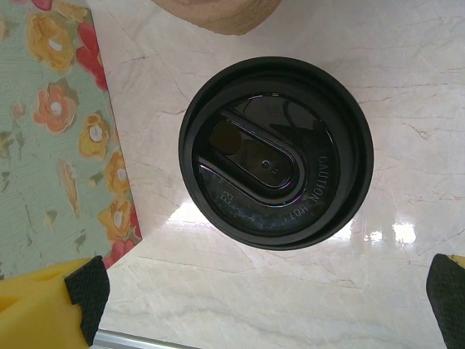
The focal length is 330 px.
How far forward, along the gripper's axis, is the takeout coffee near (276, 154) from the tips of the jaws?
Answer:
5.4 cm ahead.
